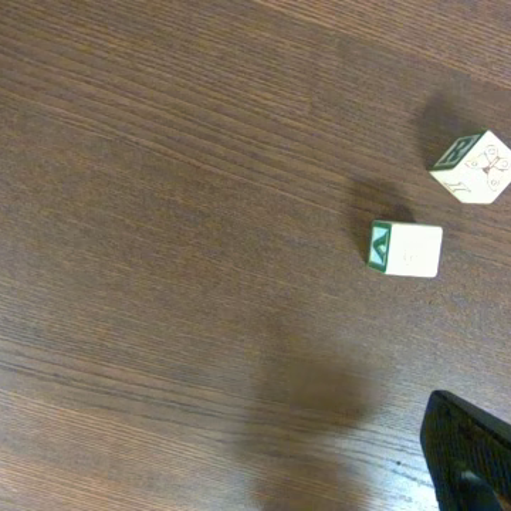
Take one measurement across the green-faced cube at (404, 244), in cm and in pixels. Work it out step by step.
Real size ~ 3.2 cm
Opposite edges: (401, 276), (407, 223)
Apparent size = sqrt((407 - 401)**2 + (276 - 223)**2) = 53 px
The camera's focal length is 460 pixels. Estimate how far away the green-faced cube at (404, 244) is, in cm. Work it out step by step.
Distance from the camera = focal length * real size / apparent size = 460 * 3.2 / 53 = 27.8 cm
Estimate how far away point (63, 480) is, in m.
0.313
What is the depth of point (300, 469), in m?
0.316
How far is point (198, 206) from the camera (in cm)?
29.3
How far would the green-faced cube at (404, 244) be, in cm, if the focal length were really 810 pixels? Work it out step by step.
Distance from the camera = focal length * real size / apparent size = 810 * 3.2 / 53 = 48.9 cm
